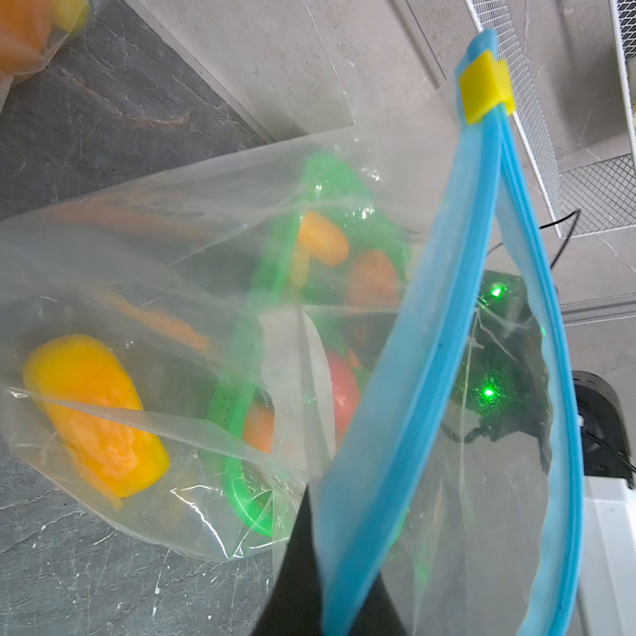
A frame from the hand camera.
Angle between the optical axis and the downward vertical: 50°
